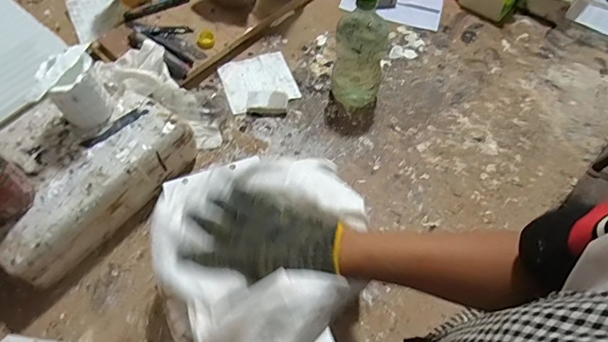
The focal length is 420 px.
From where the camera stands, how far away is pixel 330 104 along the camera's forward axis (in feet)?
2.490

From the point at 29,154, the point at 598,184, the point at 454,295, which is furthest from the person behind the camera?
the point at 598,184

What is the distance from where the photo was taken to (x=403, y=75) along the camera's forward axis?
80.1cm

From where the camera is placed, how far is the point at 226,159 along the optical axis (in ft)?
2.251

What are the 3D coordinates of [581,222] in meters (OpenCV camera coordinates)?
(0.213, 0.039, 0.324)

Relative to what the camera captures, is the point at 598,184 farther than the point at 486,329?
Yes

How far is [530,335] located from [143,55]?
657 mm

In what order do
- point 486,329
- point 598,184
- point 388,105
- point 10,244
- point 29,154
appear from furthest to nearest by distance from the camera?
point 598,184
point 388,105
point 29,154
point 10,244
point 486,329

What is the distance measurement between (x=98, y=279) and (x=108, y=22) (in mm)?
488

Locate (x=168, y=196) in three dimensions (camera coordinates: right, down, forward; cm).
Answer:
(-16.8, 3.2, 52.1)

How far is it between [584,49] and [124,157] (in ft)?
2.905

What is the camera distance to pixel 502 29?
2.889 feet

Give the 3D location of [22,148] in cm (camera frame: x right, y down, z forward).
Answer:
(-37.7, -3.1, 56.6)

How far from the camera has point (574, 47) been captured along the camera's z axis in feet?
2.792

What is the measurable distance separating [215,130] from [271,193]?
9.96 inches

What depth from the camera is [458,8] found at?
35.79 inches

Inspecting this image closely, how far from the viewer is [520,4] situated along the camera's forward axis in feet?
2.928

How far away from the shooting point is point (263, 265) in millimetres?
434

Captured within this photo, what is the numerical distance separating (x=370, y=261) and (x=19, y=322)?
0.520 m

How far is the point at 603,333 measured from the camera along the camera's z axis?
226 mm

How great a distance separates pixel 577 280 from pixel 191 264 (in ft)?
1.171

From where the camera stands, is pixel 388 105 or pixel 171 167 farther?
pixel 388 105

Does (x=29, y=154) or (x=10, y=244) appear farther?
(x=29, y=154)
